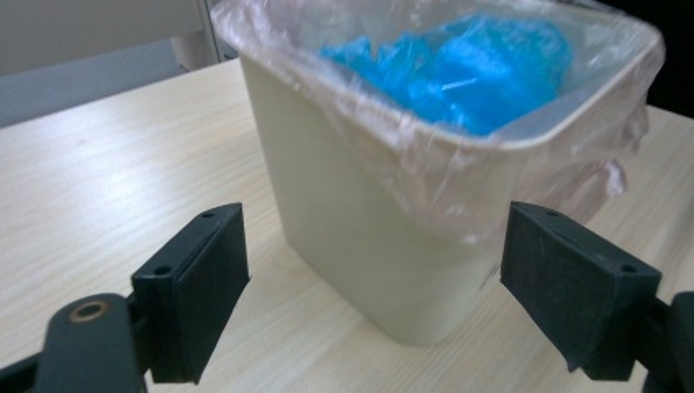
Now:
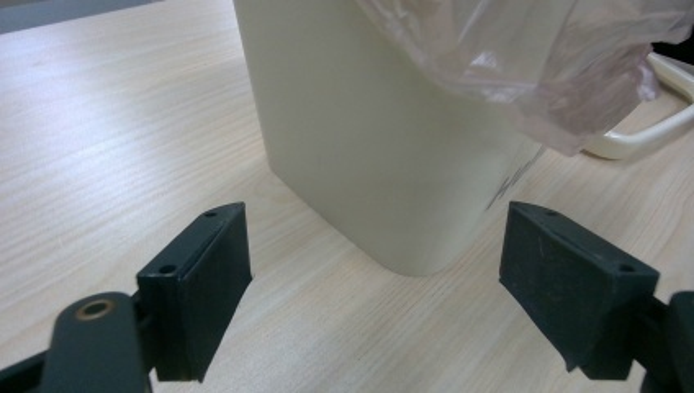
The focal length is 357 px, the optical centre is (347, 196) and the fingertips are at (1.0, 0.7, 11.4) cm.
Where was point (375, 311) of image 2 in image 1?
[383, 383]
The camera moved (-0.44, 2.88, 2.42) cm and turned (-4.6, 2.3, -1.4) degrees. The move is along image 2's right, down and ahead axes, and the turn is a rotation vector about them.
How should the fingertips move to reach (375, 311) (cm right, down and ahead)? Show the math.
Match in image 1: (383, 383)
Lens distortion: small
With the camera's turn undone = (383, 383) rotated by (4.6, -2.3, 1.4) degrees = (363, 348)
Disparity in y = 348 - 311 = 37 px
Pixels from centre = 348 - 196 = 152 px
Depth = (focal length * move down - pixels from centre * move ahead) / disparity = (357 * 2.88 - 152 * 2.42) / 37 = (1028.16 - 367.84) / 37 = 660.32 / 37 = 17.8 cm
Right of the camera = (x - centre x) * depth / focal length = (375 - 347) * 17.8 / 357 = 1.4 cm
Down from the camera = (y - centre y) * depth / focal length = (311 - 196) * 17.8 / 357 = 5.7 cm
From the fingertips = (right, down, depth) - fingertips = (1.4, 5.7, 17.8) - (1.0, 0.7, 11.4) = (0.4, 5.0, 6.4) cm
Between the fingers? no
